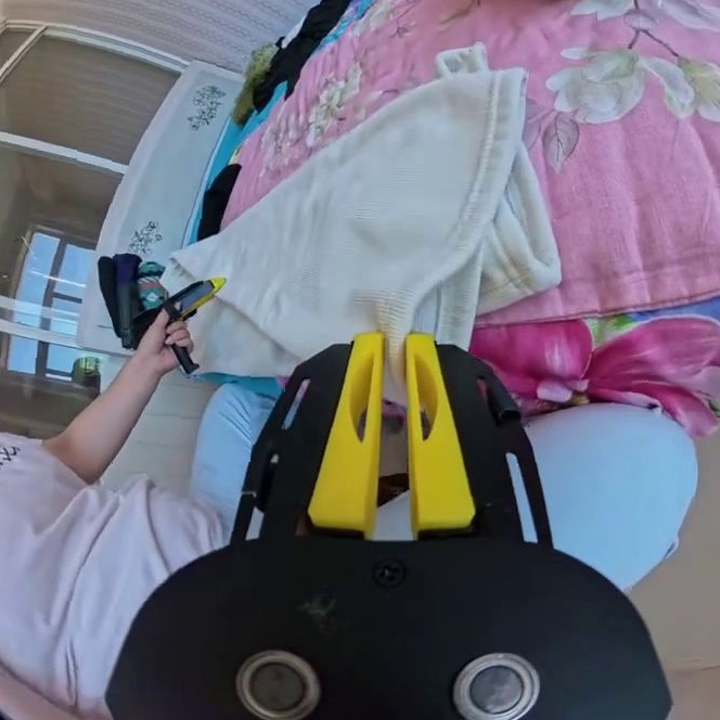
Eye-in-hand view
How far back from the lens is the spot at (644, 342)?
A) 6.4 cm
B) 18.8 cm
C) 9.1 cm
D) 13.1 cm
D
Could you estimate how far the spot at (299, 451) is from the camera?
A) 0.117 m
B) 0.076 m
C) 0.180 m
B
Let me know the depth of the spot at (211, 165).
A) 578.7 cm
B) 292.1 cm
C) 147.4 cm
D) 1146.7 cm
C
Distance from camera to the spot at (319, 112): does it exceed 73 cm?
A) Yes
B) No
B
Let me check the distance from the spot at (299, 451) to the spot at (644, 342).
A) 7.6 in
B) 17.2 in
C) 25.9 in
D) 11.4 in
A
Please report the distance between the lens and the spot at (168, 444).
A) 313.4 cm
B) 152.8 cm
B
